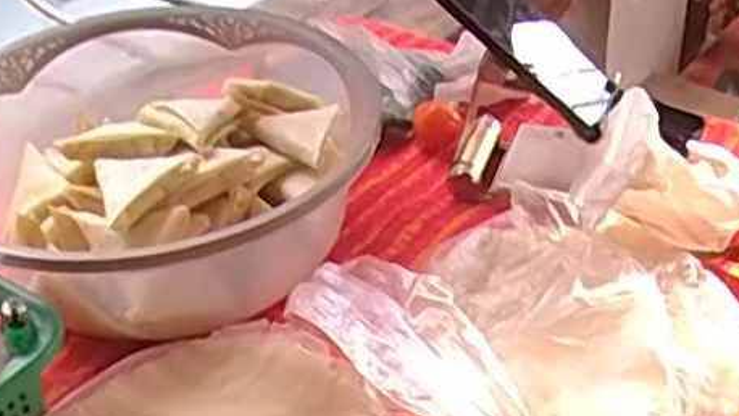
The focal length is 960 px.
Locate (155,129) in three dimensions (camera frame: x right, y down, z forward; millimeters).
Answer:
(-141, -52, 669)

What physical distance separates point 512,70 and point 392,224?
153 millimetres

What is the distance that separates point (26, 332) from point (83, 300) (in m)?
0.071

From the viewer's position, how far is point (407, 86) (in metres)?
0.847

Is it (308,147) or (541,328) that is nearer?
(541,328)

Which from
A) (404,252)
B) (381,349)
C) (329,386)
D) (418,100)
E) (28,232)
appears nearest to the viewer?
(381,349)

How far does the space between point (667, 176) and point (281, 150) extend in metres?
0.269

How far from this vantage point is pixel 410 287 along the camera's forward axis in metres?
0.574

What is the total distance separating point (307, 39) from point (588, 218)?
0.839ft

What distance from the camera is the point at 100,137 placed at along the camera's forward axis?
66.6cm

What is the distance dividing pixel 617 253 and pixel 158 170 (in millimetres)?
303

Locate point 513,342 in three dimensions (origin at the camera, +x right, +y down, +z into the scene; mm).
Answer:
(90, 84, 589)

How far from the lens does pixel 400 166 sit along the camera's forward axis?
2.630 feet

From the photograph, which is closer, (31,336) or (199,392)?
(31,336)

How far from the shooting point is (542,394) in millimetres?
571

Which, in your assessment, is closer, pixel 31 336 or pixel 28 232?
pixel 31 336

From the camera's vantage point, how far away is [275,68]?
934 millimetres

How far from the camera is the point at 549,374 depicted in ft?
1.873

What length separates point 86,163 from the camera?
675 mm

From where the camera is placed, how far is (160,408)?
23.94 inches

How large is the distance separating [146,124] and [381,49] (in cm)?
25.9

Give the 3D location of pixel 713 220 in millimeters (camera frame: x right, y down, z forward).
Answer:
(250, 8, 671)

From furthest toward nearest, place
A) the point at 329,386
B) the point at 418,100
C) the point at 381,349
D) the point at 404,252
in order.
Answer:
the point at 418,100
the point at 404,252
the point at 329,386
the point at 381,349
